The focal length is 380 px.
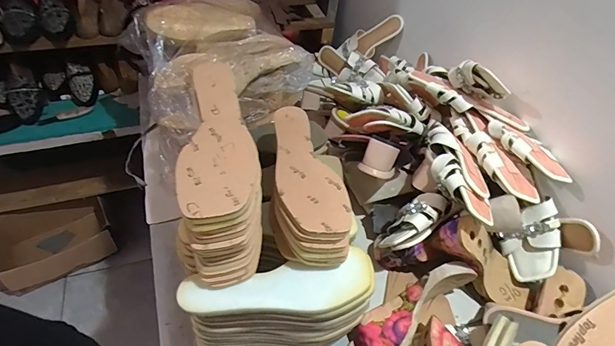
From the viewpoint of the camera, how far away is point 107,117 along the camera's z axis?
114.7 cm

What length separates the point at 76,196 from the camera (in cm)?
147.3

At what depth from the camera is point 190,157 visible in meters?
0.415

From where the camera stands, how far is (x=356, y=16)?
135.9 centimetres

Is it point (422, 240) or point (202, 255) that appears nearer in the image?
point (202, 255)

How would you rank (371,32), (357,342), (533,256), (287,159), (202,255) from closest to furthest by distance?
(202,255), (287,159), (357,342), (533,256), (371,32)

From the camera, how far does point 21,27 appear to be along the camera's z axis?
42.71 inches

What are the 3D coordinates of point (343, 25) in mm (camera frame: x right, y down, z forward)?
(132, -536, 1381)

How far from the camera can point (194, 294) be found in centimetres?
45.4

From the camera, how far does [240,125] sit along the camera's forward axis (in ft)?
1.502

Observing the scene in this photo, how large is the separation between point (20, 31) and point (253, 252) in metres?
1.105

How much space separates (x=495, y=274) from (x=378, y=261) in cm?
21.0

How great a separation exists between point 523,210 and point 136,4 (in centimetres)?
117.5

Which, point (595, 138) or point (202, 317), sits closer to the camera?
point (202, 317)

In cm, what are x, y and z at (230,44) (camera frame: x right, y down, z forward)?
(-15.7, -26.1, 77.2)

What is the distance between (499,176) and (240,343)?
18.97 inches

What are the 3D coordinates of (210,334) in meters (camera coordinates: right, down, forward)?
(-0.133, 0.222, 0.523)

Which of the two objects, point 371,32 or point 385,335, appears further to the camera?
point 371,32

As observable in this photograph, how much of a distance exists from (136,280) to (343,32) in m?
1.252

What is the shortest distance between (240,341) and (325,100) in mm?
637

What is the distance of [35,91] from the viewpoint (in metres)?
1.135

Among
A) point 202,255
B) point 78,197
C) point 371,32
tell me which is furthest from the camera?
point 78,197

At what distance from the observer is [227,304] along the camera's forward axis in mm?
455
